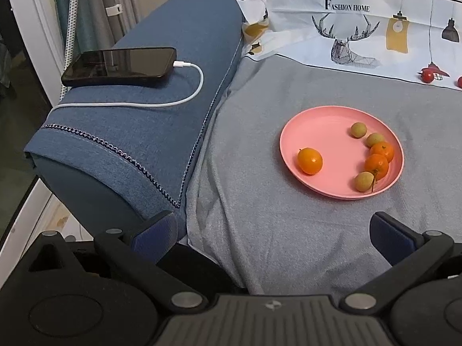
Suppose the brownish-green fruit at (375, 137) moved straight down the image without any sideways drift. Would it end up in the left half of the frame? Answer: no
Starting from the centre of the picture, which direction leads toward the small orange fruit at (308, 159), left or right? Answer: right
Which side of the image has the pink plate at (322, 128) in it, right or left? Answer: right
